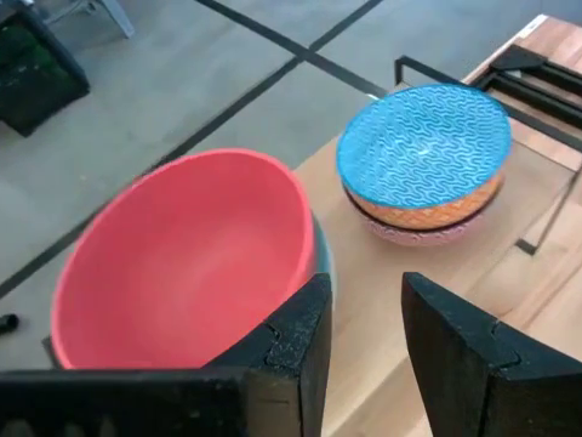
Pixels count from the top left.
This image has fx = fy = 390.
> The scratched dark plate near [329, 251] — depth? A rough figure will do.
No scratched dark plate visible.
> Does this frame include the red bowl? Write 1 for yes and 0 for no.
1
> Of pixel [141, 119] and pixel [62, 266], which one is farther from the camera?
Pixel [141, 119].
